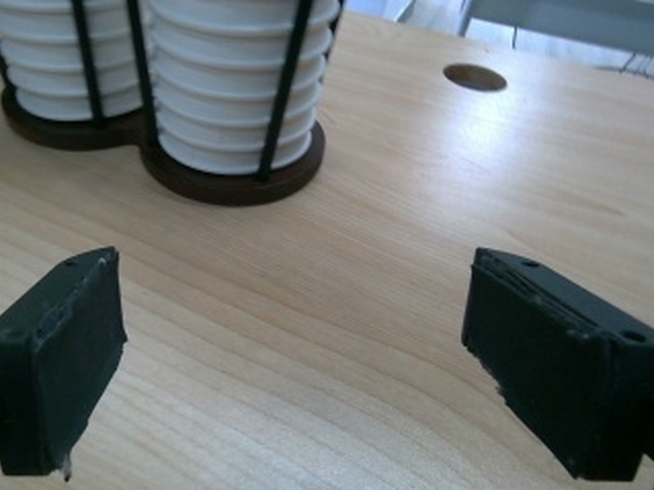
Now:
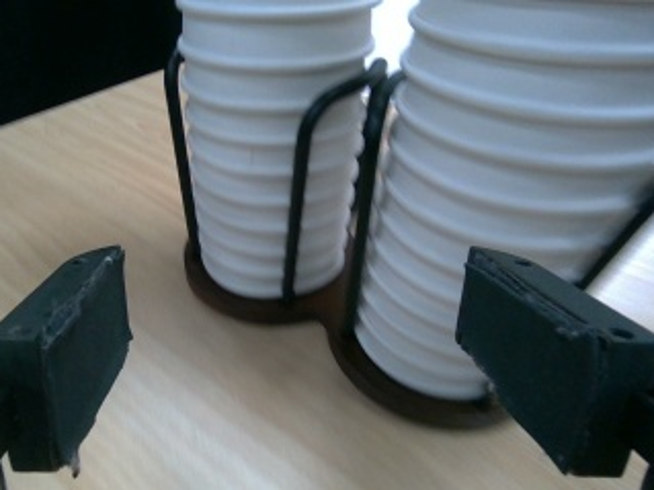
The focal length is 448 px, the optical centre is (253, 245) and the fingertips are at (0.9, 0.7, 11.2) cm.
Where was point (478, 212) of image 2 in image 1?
out of view
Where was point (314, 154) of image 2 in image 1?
out of view
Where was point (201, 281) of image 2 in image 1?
[20, 117]
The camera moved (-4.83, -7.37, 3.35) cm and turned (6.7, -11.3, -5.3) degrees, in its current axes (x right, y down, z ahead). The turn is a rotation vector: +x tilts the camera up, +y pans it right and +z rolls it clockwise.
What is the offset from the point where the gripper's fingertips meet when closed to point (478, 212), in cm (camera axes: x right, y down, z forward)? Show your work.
Match in image 1: out of view, so can't triangulate
Estimated depth ≈ 14.0 cm
Right of the camera = (x - centre x) * depth / focal length = (478 - 253) * 14.0 / 448 = 7.0 cm
Down from the camera = (y - centre y) * depth / focal length = (212 - 245) * 14.0 / 448 = -1.0 cm
From the fingertips = (right, down, depth) - fingertips = (7.0, -1.0, 14.0) - (0.9, 0.7, 11.2) = (6.1, -1.7, 2.8) cm
Would the fingertips close on that exact spot? no
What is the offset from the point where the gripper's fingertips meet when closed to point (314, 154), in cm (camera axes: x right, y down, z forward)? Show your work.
Match in image 1: out of view, so can't triangulate
Estimated depth ≈ 19.0 cm
Right of the camera = (x - centre x) * depth / focal length = (314 - 253) * 19.0 / 448 = 2.6 cm
Down from the camera = (y - centre y) * depth / focal length = (154 - 245) * 19.0 / 448 = -3.9 cm
From the fingertips = (right, down, depth) - fingertips = (2.6, -3.9, 19.0) - (0.9, 0.7, 11.2) = (1.7, -4.6, 7.8) cm
Would the fingertips close on that exact spot? no
